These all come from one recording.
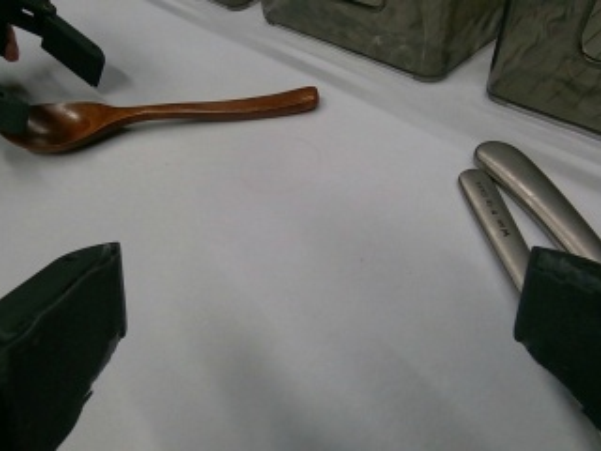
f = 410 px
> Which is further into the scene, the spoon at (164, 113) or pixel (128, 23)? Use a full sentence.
Seen from the camera, of the spoon at (164, 113) and pixel (128, 23) the further one is pixel (128, 23).
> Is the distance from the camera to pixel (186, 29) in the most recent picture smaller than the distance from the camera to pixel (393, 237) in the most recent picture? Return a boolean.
False
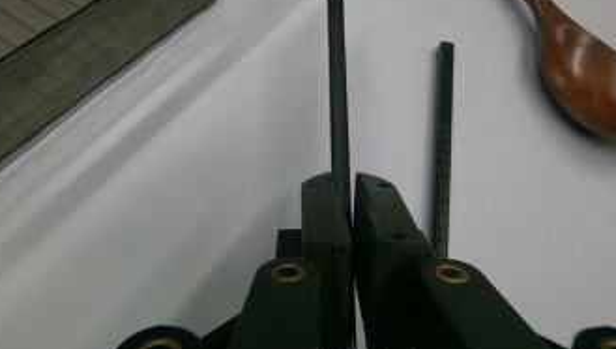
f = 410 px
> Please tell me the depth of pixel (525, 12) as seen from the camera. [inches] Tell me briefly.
In camera coordinates, pixel (525, 12) has a depth of 8.0 inches.
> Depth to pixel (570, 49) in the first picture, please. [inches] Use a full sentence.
The distance from the camera to pixel (570, 49) in the first picture is 6.6 inches.
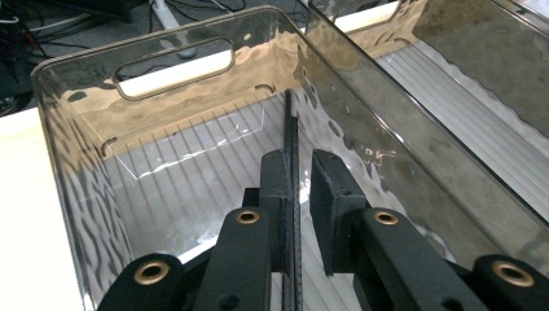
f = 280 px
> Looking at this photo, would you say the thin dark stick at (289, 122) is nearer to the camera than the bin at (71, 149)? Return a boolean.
False
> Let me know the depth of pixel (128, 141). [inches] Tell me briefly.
In camera coordinates, pixel (128, 141) has a depth of 8.5 inches.
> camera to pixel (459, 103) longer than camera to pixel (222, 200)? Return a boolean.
True
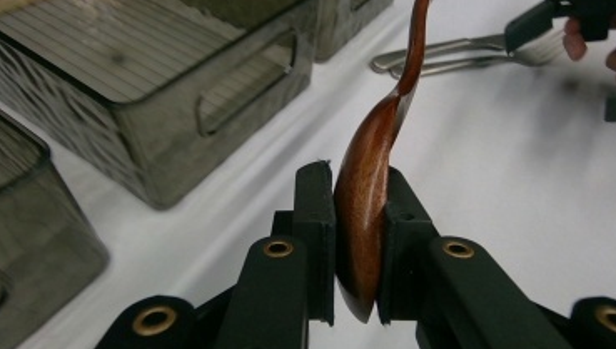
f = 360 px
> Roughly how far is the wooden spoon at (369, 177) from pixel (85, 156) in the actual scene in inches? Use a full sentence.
Measured in 3D, the distance from the wooden spoon at (369, 177) to pixel (85, 156) is 7.2 inches.
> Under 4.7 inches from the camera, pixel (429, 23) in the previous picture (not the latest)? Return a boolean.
False
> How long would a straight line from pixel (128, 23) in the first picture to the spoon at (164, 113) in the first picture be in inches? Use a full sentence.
The spoon at (164, 113) in the first picture lies at a distance from pixel (128, 23) in the first picture of about 6.7 inches.
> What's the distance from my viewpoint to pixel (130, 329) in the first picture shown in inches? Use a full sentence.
Pixel (130, 329) in the first picture shown is at a depth of 5.9 inches.
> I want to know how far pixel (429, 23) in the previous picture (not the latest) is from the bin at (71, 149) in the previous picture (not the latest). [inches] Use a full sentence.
The real-world distance between pixel (429, 23) in the previous picture (not the latest) and the bin at (71, 149) in the previous picture (not the latest) is approximately 13.3 inches.
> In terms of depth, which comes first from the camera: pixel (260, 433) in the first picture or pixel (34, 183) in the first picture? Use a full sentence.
Between pixel (260, 433) in the first picture and pixel (34, 183) in the first picture, the one that comes first in depth is pixel (260, 433) in the first picture.
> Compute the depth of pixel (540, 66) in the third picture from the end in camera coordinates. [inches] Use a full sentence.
Along the camera's viewing axis, pixel (540, 66) in the third picture from the end is 6.8 inches out.
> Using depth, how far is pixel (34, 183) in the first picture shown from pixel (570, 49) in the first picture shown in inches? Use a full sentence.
The segment joining pixel (34, 183) in the first picture shown and pixel (570, 49) in the first picture shown has a length of 10.3 inches.
